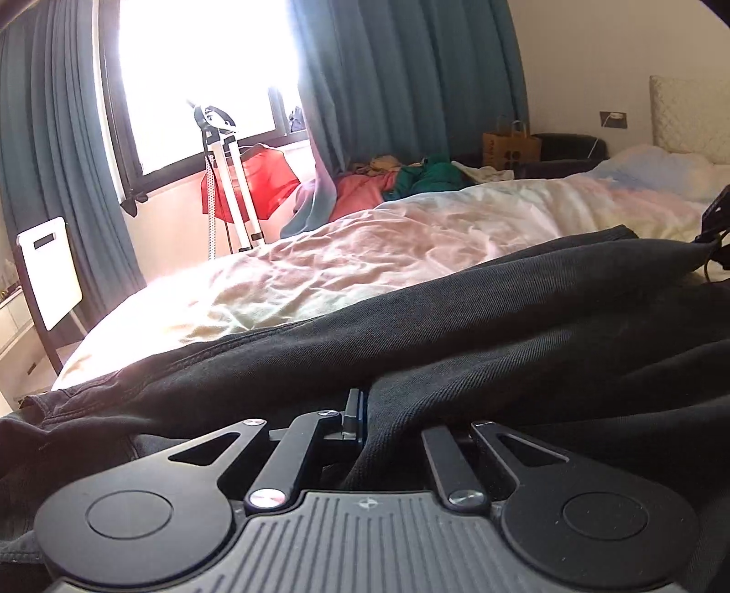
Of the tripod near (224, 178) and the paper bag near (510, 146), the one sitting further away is the paper bag.
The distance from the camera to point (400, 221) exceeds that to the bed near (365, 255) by 0.07 m.
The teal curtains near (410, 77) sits 1.48 m from the camera.
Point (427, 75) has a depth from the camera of 1.46 m.
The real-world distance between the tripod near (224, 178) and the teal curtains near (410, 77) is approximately 1.19 m.
